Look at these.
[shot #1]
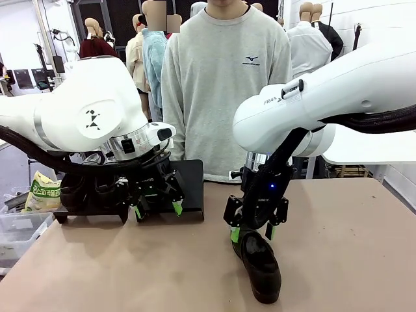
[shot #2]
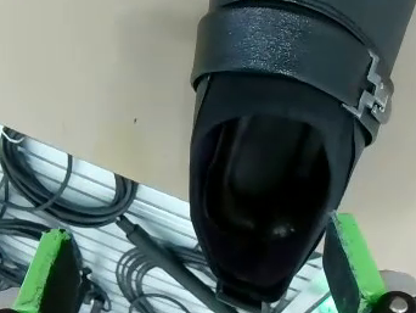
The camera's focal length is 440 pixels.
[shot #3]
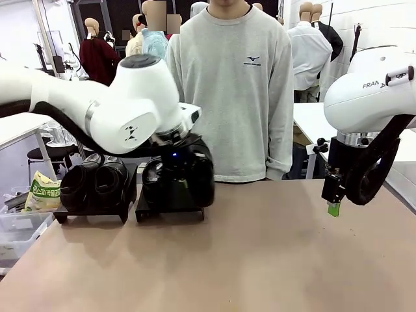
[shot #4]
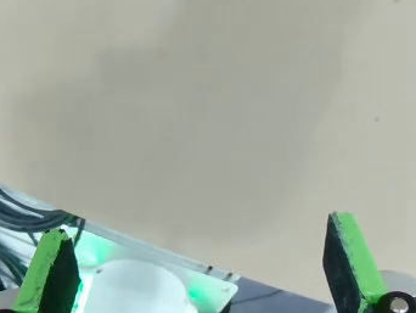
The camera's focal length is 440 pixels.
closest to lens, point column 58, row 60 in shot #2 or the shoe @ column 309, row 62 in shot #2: The shoe @ column 309, row 62 in shot #2.
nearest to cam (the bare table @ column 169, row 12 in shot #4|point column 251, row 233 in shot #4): The bare table @ column 169, row 12 in shot #4.
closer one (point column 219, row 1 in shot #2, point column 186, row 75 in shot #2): Point column 219, row 1 in shot #2.
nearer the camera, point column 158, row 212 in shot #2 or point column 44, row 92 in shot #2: Point column 44, row 92 in shot #2.
